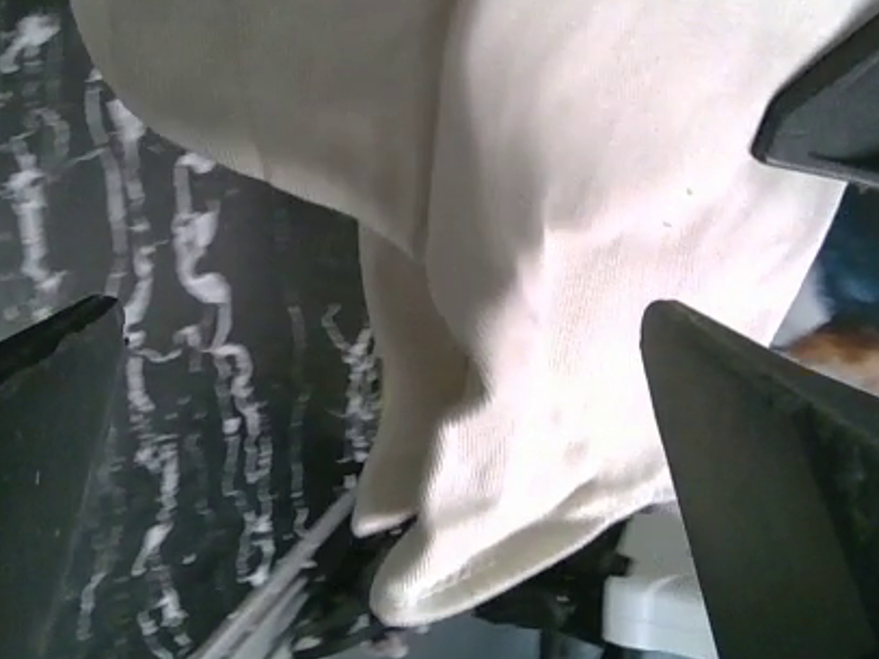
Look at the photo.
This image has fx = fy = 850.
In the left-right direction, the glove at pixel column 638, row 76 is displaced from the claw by 4.6 cm right.
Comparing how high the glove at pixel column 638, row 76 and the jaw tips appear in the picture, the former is higher.
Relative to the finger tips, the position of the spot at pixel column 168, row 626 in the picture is lower.
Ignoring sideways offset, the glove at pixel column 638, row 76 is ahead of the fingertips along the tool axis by 3.5 cm.
